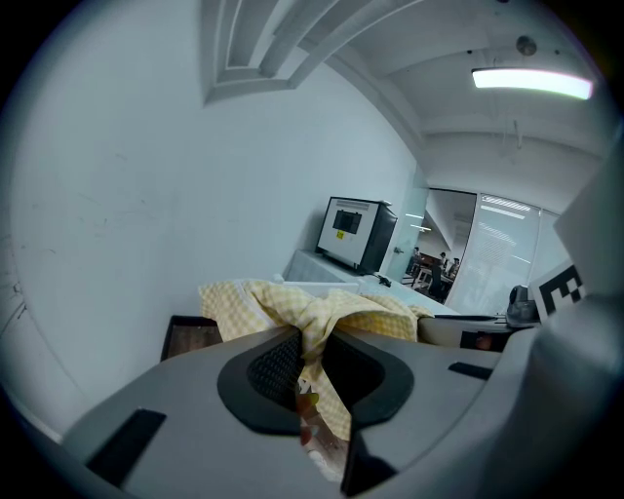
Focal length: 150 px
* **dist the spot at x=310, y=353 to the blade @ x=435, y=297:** not in view
* **farther from lens, the spot at x=347, y=177 or the cloth @ x=317, y=331:** the spot at x=347, y=177
